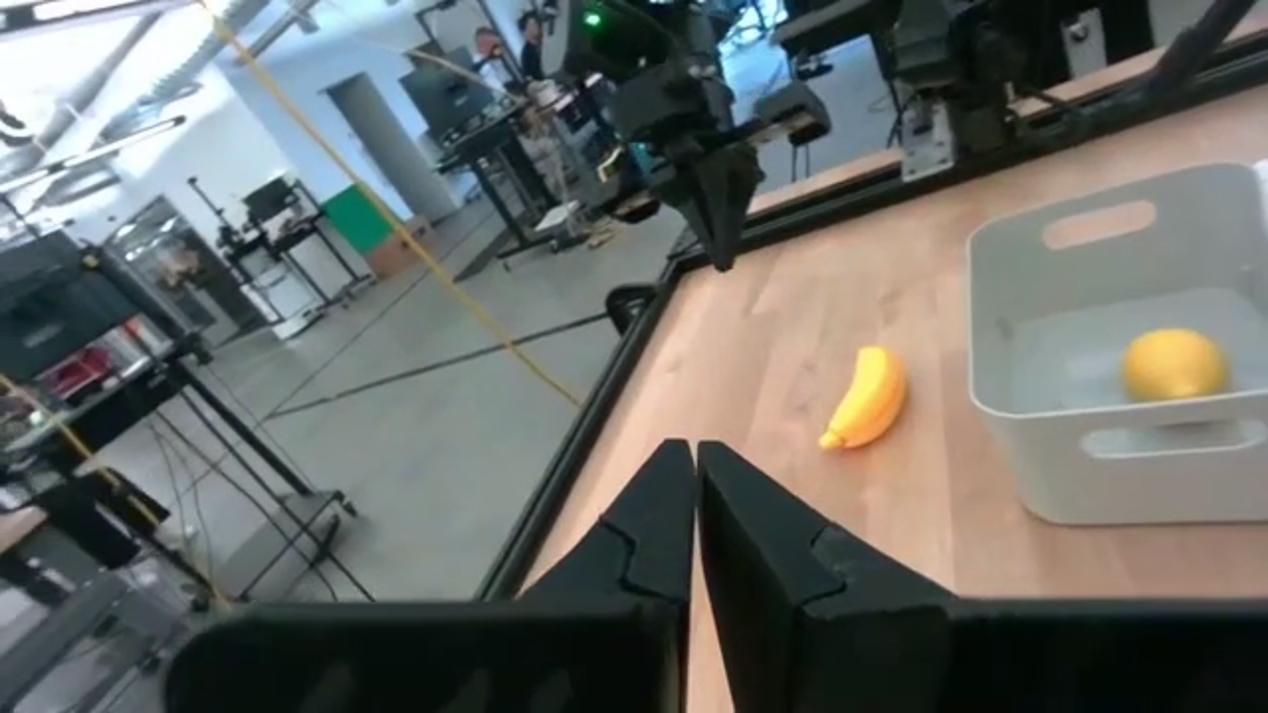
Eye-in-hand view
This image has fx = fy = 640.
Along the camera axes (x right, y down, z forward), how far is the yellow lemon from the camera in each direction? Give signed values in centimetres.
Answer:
26.4, -0.2, 31.4
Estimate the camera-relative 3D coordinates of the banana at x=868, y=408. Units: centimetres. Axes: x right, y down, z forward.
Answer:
14.8, 3.0, 41.4
